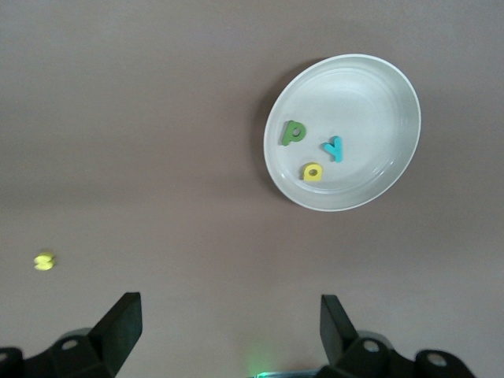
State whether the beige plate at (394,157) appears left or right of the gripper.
right

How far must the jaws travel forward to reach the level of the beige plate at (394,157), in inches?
10

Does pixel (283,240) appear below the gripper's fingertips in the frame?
no

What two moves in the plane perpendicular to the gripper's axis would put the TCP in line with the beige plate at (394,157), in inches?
right 8, up 3

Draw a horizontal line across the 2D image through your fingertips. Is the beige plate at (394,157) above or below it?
above

